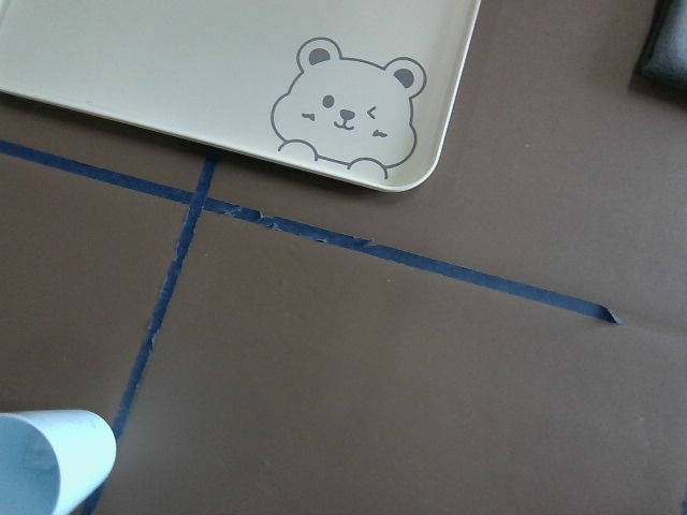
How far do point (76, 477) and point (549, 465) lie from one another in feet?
0.985

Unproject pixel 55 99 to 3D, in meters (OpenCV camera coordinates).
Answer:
(-0.222, -0.120, 0.380)

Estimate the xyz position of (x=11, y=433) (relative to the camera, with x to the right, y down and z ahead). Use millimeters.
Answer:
(-207, 111, 307)

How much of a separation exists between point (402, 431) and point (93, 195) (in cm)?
28.7

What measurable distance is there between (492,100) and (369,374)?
22.7 cm

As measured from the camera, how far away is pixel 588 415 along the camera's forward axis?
0.347m

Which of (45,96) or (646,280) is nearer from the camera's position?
(646,280)

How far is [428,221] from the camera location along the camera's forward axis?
0.368 m

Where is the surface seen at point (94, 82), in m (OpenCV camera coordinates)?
(-0.195, -0.136, 0.388)

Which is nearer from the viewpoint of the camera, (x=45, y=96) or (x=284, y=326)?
(x=284, y=326)

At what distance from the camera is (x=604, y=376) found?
35.0 cm

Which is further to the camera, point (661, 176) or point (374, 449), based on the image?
point (661, 176)

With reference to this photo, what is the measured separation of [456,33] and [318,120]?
0.129 meters

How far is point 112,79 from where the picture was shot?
1.272ft

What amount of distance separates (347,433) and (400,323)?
0.086 meters

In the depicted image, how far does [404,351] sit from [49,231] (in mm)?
279

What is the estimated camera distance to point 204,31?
0.393 metres

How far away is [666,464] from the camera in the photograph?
0.341m

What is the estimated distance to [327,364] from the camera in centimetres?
35.5

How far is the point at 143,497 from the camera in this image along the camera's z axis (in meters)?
0.344

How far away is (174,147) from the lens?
1.248ft
